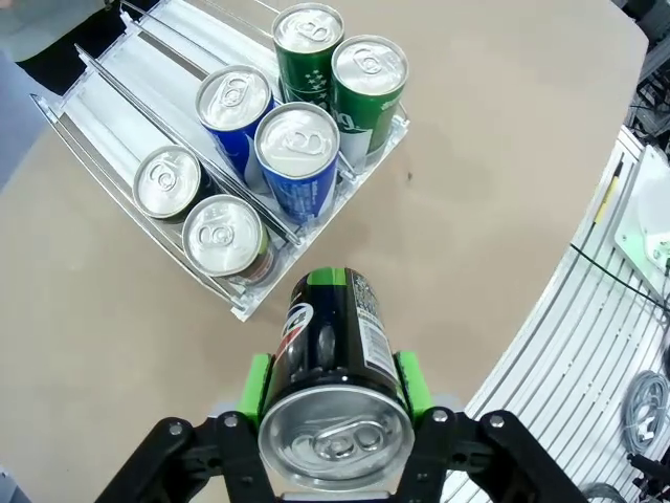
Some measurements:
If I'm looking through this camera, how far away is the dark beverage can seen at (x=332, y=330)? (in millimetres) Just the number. 132
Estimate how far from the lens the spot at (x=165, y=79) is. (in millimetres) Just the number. 372
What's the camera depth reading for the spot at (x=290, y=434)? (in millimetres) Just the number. 107
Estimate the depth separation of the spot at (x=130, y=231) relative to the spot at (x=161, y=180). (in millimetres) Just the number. 120
